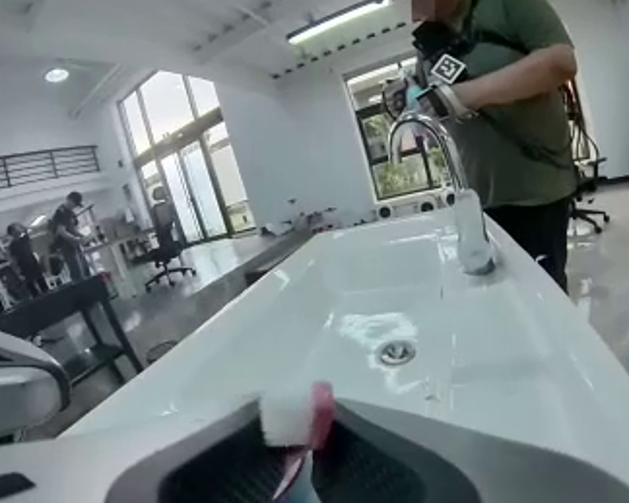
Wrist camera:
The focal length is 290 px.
Q1. Check if pixel (408, 373) is closer to camera than pixel (144, 103). Return a boolean.
A1. True

Q2. Check if pixel (497, 30) is closer to camera than pixel (375, 204). Return a boolean.
A2. True

Q3. Check if pixel (261, 346) is closer to camera than pixel (307, 117). Return a boolean.
A3. True

Q4. distance from camera to pixel (191, 395)? Give it in mm.
A4. 362 millimeters

